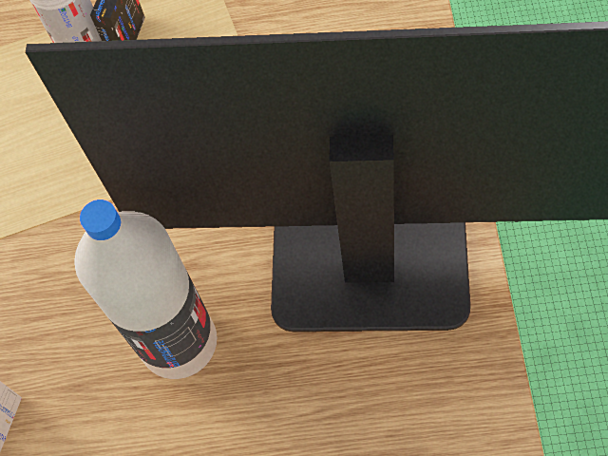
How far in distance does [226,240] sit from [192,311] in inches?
7.25

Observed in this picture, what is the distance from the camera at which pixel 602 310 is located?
174.6 cm

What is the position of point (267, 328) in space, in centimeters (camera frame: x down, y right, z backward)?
(11.1, -4.1, -103.2)

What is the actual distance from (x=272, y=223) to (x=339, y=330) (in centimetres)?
14.6

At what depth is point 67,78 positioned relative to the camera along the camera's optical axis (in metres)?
0.738

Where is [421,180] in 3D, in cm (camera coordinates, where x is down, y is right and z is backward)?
(-4.5, 11.1, -87.5)

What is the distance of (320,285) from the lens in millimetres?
1038

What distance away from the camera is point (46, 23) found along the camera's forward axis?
1130 mm

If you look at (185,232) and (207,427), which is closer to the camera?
(207,427)

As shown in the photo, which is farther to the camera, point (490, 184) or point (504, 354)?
point (504, 354)

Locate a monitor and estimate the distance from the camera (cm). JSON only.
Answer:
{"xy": [358, 108], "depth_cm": 76.8}

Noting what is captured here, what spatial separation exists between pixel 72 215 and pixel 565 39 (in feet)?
2.145

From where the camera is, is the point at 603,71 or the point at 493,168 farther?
the point at 493,168

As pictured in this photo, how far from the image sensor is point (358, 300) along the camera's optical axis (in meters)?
1.026

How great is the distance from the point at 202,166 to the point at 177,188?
0.053 metres

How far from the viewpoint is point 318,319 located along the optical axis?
1.020 m

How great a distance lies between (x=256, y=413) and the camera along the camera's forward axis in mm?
990

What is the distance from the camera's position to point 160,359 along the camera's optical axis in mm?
954
